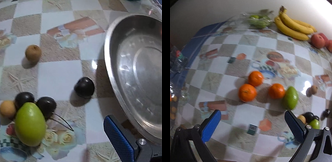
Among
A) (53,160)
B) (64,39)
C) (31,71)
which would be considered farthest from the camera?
(64,39)

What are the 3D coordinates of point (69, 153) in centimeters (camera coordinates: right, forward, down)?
(-1.0, 14.0, 9.5)

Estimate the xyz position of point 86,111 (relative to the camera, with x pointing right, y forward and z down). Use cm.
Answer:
(0.9, 16.2, 4.1)

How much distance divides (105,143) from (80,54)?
5.36 inches

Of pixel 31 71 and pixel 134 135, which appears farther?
pixel 31 71

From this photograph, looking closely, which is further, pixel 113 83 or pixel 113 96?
pixel 113 96

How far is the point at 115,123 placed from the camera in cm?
9.8

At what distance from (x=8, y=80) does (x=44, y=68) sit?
0.062m

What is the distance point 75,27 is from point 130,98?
0.152 meters

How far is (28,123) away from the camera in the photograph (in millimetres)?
114

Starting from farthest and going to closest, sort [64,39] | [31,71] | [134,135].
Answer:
[64,39]
[31,71]
[134,135]

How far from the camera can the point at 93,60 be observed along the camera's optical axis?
18.9cm

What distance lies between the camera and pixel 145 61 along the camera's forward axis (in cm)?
19.8

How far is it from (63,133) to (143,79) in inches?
5.86

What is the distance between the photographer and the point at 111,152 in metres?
0.145

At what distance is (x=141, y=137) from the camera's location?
0.504 ft

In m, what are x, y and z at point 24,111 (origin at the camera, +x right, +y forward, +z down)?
(-0.060, 0.119, 0.033)

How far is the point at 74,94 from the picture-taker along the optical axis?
0.554ft

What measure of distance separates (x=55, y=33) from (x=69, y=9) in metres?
0.077

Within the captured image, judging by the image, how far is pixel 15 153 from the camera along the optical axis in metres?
0.130

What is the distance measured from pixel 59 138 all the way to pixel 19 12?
266mm

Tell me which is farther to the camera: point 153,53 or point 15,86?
point 153,53

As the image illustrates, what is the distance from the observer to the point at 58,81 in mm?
173
